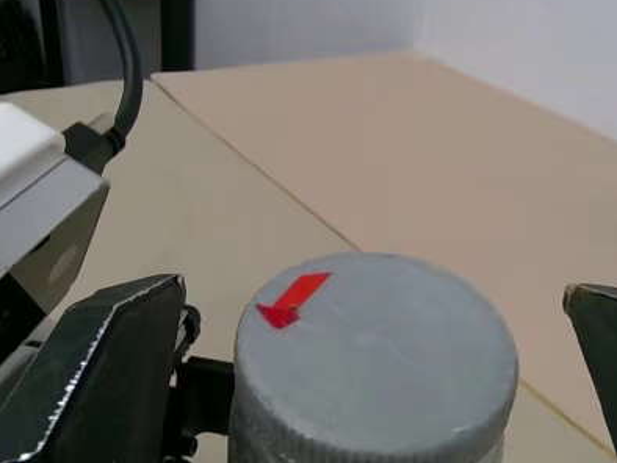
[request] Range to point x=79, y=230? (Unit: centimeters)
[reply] 12.9 centimeters
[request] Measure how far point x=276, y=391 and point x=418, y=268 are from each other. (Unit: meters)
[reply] 0.034 meters
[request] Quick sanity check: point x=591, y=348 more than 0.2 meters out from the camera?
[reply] no
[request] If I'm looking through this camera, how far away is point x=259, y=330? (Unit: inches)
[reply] 3.5 inches
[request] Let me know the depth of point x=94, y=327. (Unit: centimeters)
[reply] 7.3 centimeters
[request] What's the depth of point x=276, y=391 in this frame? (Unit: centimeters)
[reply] 8.2 centimeters
